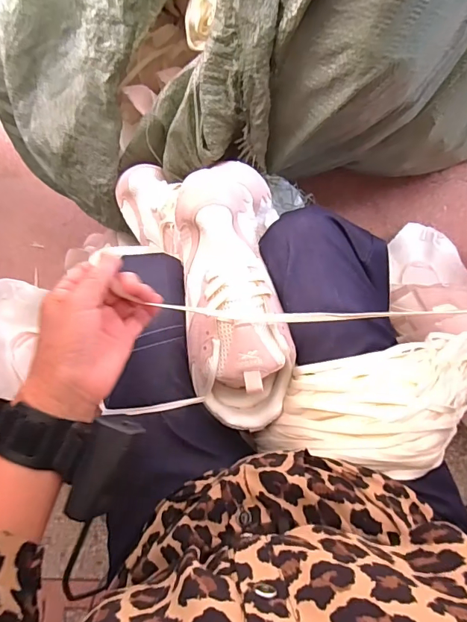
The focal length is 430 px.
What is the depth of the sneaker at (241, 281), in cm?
46.7
